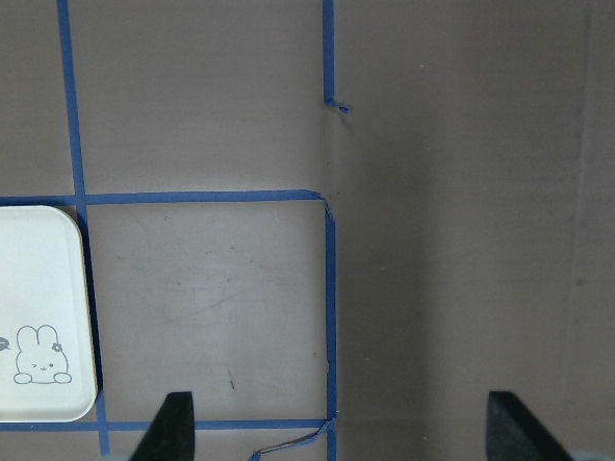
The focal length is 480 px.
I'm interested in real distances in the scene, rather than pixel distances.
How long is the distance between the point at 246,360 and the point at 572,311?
0.33 meters

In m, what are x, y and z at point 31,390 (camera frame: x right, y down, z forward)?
(-0.285, 0.166, 0.499)

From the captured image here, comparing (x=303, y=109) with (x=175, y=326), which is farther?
(x=175, y=326)

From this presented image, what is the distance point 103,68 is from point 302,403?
38.0 cm

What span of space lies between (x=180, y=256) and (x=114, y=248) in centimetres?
6.4

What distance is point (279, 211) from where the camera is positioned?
18.32 inches

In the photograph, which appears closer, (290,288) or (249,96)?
(249,96)

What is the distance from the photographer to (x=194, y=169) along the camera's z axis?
45.9 centimetres

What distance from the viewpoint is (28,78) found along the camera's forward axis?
0.44m

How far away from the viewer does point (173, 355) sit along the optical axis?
0.49 meters

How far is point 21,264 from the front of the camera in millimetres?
474

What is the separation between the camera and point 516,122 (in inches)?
17.70

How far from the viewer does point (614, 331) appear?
1.593 feet

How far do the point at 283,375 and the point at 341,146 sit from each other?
238 millimetres

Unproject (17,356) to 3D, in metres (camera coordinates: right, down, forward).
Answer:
(-0.296, 0.129, 0.492)

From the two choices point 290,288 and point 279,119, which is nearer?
point 279,119

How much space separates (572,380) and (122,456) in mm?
477

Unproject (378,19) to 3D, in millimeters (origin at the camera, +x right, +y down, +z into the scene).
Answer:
(64, -190, 434)

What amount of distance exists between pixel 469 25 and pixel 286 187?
0.728 feet

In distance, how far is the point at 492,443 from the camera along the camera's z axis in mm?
143

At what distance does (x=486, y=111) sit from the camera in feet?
1.47
